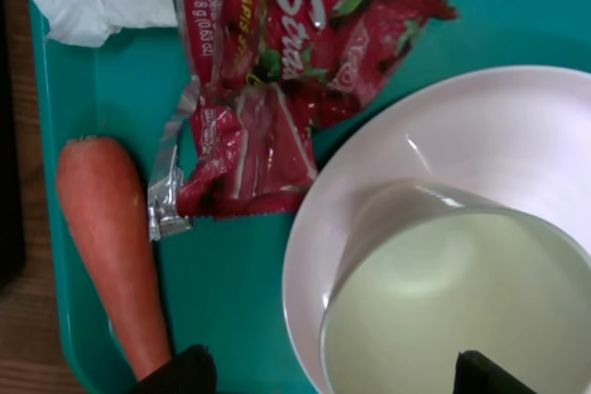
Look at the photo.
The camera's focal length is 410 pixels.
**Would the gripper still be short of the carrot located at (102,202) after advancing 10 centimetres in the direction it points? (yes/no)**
no

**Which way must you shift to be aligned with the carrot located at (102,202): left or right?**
left

